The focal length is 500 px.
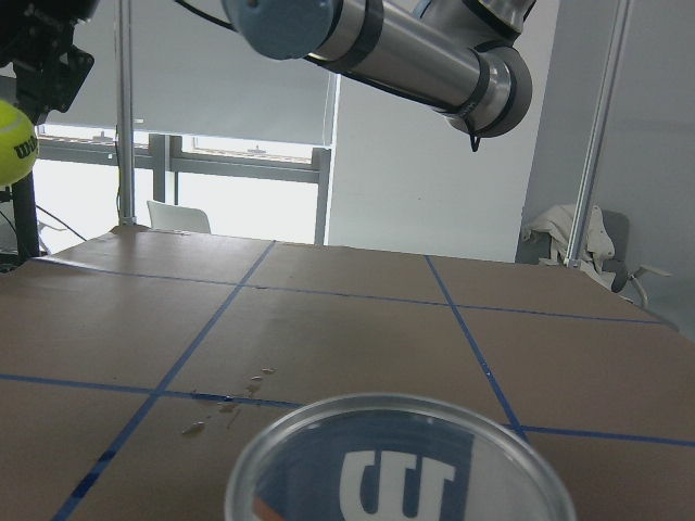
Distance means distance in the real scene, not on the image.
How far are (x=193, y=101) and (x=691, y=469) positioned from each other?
7.934 ft

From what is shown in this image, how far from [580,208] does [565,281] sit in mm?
218

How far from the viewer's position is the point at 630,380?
703 mm

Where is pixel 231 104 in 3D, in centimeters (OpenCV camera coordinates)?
(-56.0, -76.5, 243.9)

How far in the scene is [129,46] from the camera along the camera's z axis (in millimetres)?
1222

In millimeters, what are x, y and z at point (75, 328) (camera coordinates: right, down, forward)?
(-375, 91, 694)

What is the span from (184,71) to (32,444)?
7.445 feet

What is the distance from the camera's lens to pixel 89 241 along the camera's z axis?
44.62 inches

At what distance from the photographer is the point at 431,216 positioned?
2.470 m

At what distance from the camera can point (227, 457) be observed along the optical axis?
462 mm

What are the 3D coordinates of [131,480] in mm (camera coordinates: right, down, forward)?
(-180, 182, 421)

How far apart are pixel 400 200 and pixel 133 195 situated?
141.3 cm

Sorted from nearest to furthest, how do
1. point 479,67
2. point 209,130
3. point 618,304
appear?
point 479,67 < point 618,304 < point 209,130

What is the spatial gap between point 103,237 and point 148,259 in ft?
0.709

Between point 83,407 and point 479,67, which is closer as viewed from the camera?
point 83,407

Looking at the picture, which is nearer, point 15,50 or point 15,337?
point 15,50

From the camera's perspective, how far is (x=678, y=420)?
609mm

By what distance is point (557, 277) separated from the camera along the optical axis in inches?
48.94

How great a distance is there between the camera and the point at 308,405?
53.4 centimetres

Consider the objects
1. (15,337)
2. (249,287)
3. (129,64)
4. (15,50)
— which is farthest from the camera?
(129,64)

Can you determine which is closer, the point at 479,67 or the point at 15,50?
the point at 15,50

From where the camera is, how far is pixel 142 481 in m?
0.420

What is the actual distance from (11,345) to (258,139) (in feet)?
6.547
